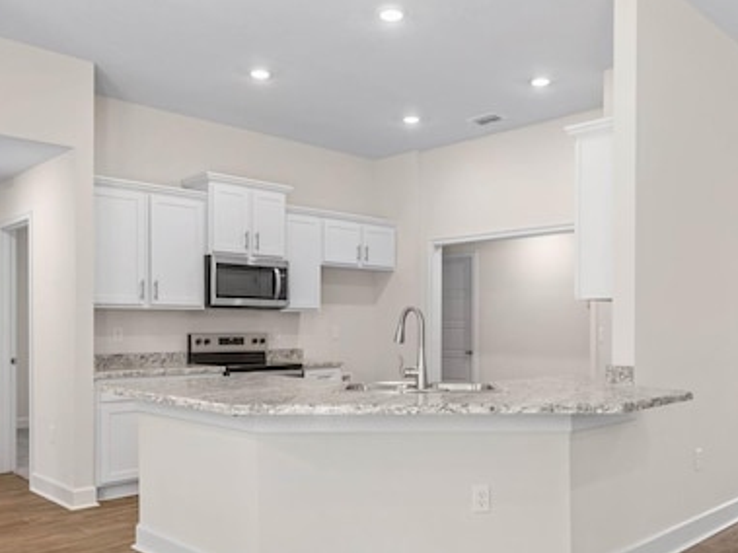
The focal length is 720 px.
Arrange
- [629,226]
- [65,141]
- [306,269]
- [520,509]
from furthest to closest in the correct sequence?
[306,269] > [65,141] > [629,226] > [520,509]

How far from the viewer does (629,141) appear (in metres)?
3.60

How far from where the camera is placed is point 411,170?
7.20 metres

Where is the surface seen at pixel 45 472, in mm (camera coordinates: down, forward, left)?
(1390, 5152, 2280)

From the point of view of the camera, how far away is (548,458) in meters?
2.98

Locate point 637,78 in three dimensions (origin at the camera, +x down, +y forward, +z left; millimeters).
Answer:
(-973, 3605, -1333)

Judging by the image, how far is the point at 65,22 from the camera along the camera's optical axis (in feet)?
14.2

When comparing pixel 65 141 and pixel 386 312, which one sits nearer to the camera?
pixel 65 141

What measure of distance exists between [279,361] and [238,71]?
2.72 meters

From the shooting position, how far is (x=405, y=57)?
4.75 m

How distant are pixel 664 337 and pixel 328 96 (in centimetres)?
309

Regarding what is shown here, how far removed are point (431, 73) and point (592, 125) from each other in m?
1.42

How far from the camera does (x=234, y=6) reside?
13.4ft

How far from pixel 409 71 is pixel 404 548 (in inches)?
127

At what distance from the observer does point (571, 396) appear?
2942 mm

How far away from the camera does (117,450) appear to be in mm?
5006

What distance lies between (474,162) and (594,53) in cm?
212

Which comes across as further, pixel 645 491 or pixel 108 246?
pixel 108 246

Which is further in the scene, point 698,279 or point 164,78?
point 164,78

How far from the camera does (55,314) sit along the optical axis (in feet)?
16.6

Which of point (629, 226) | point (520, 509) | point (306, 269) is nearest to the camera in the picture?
point (520, 509)

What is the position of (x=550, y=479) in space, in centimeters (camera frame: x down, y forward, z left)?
(86, 298, -77)

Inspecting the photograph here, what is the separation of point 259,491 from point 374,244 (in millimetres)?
4286
